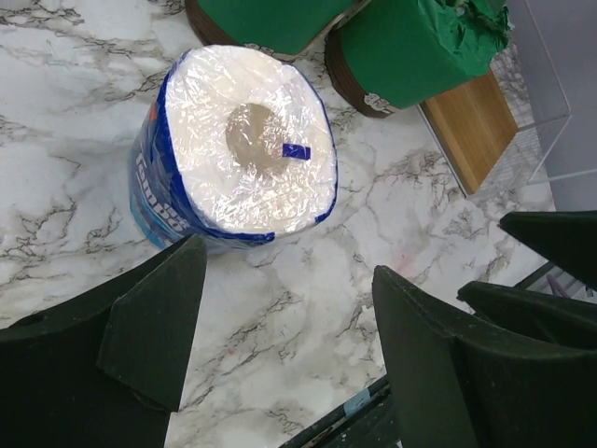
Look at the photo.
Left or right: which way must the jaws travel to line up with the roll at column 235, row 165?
left
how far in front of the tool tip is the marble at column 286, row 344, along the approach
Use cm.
4.3
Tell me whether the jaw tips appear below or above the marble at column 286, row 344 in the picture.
above
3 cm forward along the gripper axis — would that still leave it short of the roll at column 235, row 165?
yep
